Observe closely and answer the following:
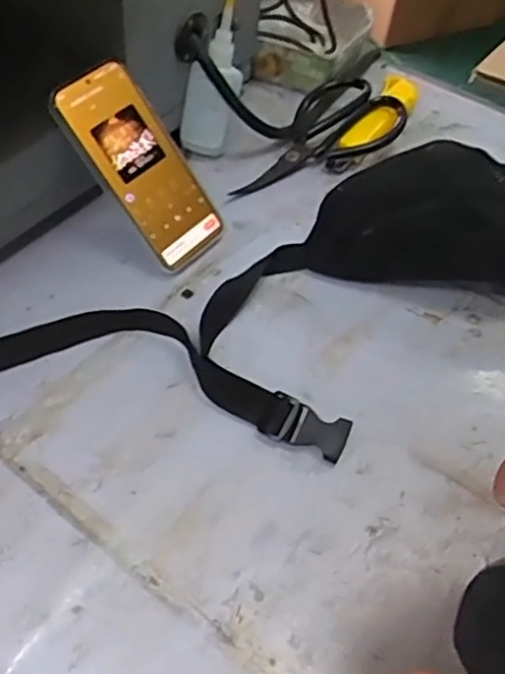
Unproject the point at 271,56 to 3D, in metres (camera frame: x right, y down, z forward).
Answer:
(0.016, -0.287, 0.715)

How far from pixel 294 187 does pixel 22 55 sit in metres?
0.26

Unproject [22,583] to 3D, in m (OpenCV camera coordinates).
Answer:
(-0.140, 0.150, 0.367)

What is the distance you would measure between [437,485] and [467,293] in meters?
0.18

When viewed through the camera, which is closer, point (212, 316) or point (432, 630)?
point (432, 630)

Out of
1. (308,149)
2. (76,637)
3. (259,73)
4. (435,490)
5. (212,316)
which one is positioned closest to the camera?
(76,637)

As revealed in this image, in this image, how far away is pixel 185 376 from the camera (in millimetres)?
478

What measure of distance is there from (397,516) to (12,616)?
9.74 inches

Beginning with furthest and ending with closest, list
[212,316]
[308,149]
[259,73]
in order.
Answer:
[259,73] > [308,149] > [212,316]

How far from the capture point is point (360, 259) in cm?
53.5

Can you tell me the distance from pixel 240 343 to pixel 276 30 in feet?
1.34

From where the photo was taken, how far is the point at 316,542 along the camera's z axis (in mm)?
403

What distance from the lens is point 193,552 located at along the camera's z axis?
1.277 ft

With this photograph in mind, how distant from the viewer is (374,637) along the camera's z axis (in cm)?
36.8

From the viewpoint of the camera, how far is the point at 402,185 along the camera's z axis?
55.1 centimetres

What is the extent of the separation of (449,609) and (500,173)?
0.38 metres

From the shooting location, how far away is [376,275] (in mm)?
543

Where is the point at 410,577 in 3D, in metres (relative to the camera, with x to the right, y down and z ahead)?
(0.095, 0.146, 0.393)

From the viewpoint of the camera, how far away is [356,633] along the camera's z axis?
0.37 m

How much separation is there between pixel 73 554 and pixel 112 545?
2.5 centimetres

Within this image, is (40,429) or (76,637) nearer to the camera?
(76,637)

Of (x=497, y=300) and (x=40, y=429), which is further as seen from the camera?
(x=497, y=300)

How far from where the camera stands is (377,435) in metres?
0.46
